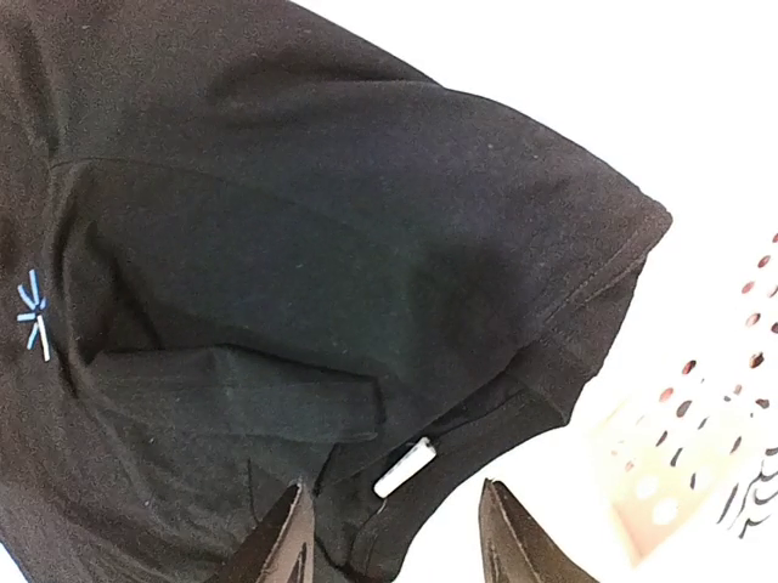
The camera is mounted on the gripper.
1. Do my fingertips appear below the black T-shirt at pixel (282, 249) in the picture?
Yes
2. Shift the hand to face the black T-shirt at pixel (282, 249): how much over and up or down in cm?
Left: 4.4 centimeters / up: 3.4 centimeters
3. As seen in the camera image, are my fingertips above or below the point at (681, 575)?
Above
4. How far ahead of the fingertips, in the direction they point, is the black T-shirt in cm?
9.1 centimeters
